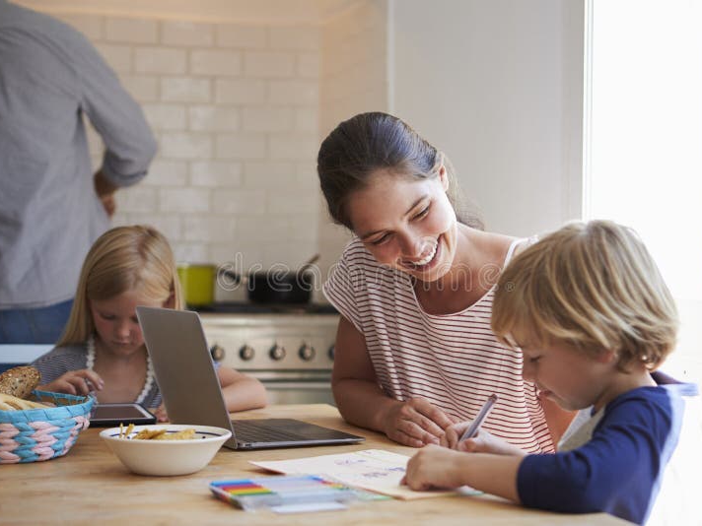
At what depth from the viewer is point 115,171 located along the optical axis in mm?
3243

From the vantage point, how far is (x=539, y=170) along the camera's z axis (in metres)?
2.75

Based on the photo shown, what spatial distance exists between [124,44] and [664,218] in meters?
2.78

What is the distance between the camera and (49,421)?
1.58 metres

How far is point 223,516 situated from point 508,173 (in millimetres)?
1906

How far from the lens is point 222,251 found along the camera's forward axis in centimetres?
446

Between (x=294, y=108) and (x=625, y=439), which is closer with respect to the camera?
(x=625, y=439)

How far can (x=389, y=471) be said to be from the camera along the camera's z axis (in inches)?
58.1

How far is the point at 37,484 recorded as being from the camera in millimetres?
1424

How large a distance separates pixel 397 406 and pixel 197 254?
8.88 feet

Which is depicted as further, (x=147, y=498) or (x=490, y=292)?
(x=490, y=292)

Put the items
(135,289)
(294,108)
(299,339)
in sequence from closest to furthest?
(135,289), (299,339), (294,108)

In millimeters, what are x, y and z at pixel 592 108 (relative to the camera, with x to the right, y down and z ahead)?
(638, -408, 2526)

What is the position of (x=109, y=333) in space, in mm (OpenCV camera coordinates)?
(-603, 176, 2406)

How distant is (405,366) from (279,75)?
266cm

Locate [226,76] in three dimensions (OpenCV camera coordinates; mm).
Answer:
(-577, -864, 4443)

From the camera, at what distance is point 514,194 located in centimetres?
287

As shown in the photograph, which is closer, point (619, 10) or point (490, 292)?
point (490, 292)

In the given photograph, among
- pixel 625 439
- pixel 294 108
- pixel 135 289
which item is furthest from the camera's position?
pixel 294 108

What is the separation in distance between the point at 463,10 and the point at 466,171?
542 mm

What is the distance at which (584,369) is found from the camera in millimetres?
1393

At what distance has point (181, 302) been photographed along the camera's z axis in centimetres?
253

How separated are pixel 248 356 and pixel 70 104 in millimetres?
1223
